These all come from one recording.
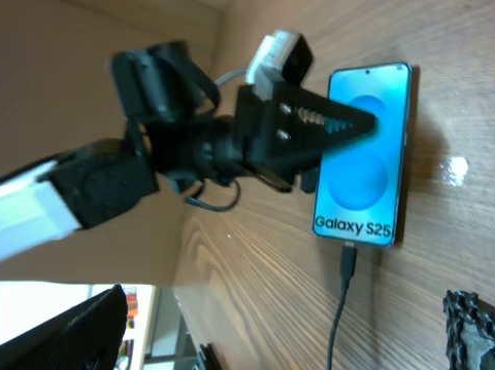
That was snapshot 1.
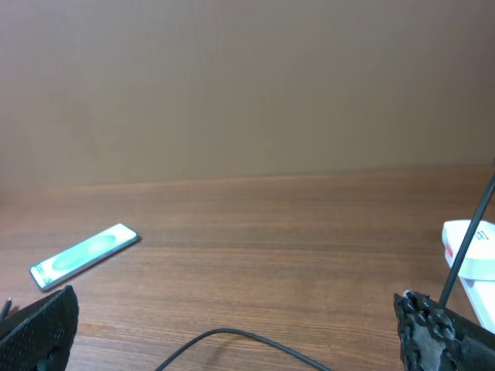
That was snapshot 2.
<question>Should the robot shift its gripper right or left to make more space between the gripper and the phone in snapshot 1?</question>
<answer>left</answer>
